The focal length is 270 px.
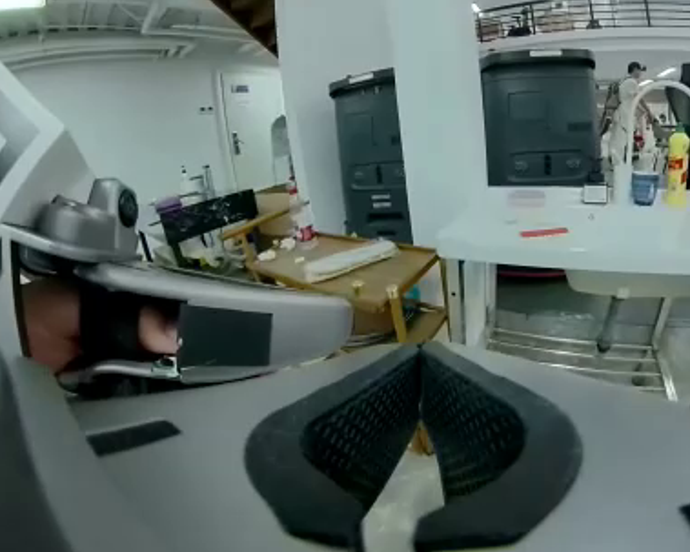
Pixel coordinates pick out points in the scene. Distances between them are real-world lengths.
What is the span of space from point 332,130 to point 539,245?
1335mm

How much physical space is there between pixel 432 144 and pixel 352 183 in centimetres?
71.1

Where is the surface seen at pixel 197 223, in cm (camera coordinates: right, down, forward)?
(-72.0, -22.4, 131.7)

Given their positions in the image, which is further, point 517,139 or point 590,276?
point 517,139

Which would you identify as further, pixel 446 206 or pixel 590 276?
pixel 446 206

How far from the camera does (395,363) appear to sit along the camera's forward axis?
10.3 cm

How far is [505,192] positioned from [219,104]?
166.26 inches

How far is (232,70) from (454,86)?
4.31m

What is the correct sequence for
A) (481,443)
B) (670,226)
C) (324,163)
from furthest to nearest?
(324,163) > (670,226) > (481,443)

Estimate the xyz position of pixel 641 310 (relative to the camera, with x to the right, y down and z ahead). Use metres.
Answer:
(1.029, 0.203, 0.648)

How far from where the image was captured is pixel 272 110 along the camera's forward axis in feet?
13.31

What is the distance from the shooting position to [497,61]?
2.377 ft

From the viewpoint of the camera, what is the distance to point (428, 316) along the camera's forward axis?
0.87 metres

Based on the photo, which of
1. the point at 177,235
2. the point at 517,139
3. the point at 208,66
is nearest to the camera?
the point at 517,139

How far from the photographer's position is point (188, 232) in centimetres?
129.4

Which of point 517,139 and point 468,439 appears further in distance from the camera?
point 517,139

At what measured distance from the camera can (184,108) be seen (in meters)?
3.23

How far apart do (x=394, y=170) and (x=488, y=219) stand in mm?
669

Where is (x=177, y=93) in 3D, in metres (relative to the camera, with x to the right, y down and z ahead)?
(-2.404, -2.217, 3.094)

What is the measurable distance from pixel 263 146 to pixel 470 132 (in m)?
4.21

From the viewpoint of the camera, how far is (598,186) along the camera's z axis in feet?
1.71

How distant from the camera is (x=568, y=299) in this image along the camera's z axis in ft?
3.02

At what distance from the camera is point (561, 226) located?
1.800 feet
